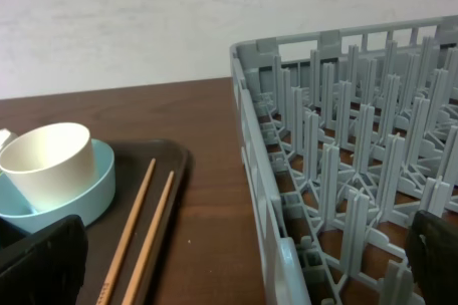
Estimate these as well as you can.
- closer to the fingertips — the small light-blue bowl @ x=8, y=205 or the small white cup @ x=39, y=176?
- the small white cup
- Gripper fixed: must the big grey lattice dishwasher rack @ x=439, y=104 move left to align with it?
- yes
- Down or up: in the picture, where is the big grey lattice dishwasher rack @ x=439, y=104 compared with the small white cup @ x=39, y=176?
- up
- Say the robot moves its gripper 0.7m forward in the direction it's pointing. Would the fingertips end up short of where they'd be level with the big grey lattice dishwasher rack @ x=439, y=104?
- no
